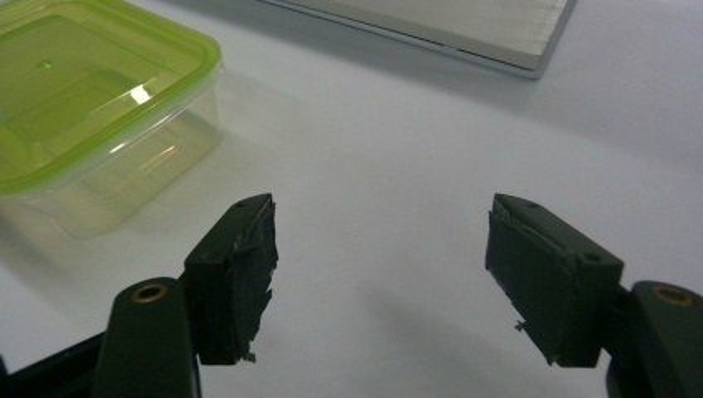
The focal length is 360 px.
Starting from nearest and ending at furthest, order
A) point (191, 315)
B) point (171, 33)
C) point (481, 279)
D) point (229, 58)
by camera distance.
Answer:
point (191, 315), point (481, 279), point (171, 33), point (229, 58)

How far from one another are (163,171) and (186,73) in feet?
0.186

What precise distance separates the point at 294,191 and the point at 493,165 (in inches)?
4.05

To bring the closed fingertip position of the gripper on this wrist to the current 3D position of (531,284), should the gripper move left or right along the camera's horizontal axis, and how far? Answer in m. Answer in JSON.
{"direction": "right", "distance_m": 0.031}

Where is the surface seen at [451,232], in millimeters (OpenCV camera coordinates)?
(46, 15, 163)

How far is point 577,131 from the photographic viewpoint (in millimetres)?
199

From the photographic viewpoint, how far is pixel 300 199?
0.176 m

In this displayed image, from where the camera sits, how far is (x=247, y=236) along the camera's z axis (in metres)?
0.079

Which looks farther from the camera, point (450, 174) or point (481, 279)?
point (450, 174)

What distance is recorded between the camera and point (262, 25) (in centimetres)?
27.5

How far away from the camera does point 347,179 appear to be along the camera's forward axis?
18.2 centimetres

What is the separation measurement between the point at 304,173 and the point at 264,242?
0.101 metres

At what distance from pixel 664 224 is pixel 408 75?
0.511 feet

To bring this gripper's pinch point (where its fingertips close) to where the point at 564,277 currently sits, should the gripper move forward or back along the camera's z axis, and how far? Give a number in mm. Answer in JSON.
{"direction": "back", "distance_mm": 44}

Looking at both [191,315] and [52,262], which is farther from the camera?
[52,262]

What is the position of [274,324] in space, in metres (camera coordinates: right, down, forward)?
(-0.030, 0.049, 0.141)

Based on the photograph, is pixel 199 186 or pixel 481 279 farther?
pixel 199 186

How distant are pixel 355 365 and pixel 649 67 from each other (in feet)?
0.854

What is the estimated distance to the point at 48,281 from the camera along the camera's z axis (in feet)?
0.507

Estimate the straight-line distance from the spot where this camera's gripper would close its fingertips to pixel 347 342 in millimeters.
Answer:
54

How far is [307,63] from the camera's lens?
0.244 metres

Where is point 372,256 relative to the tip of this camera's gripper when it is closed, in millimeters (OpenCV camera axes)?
(0, 18, 45)

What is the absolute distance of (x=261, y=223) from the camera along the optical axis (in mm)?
87

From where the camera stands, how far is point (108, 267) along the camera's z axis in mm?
157

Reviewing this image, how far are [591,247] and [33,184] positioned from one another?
0.164 m

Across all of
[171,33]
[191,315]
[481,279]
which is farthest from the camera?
[171,33]

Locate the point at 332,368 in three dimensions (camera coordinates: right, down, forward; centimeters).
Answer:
(-0.7, 6.2, 13.0)
